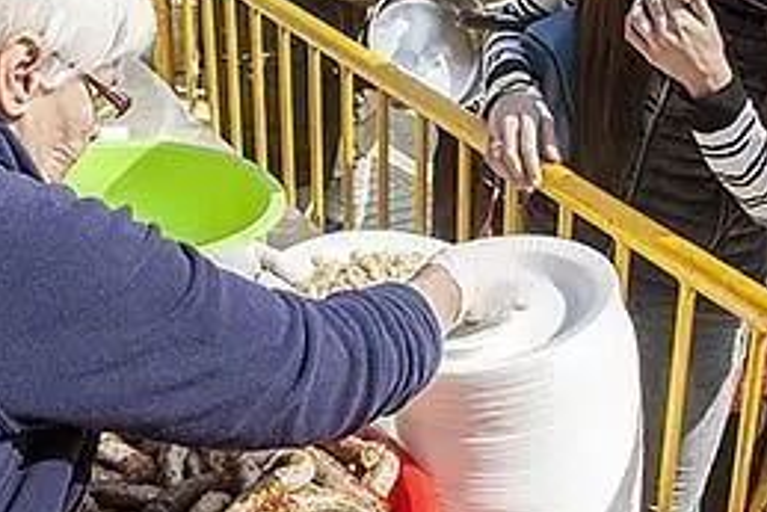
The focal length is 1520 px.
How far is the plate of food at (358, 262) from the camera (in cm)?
256.8
